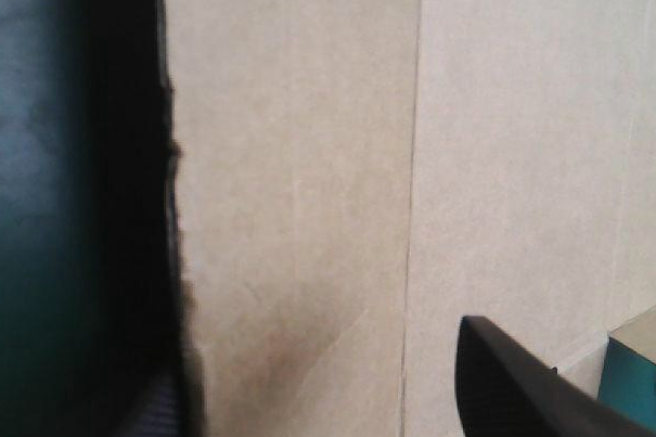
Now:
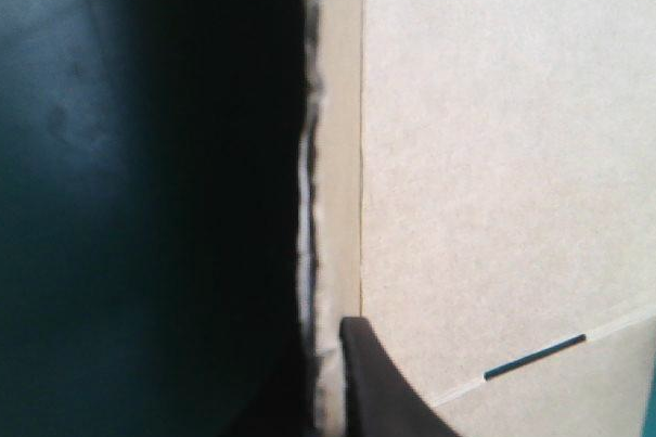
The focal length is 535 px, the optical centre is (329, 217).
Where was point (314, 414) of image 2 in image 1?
on the gripper
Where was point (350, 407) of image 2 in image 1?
on the gripper
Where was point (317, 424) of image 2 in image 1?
on the gripper
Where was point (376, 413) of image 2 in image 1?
on the gripper
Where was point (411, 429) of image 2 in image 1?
on the gripper
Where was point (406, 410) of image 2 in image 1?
on the gripper
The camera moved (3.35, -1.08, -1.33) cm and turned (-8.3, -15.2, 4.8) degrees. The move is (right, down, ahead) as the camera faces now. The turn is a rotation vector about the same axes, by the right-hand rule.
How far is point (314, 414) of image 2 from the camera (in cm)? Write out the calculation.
Match in image 1: it moves with the camera, so can't triangulate
Depth by eye ≈ 7.9 cm
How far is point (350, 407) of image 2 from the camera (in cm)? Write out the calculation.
Match in image 1: it moves with the camera, so can't triangulate
Depth by eye ≈ 8.7 cm
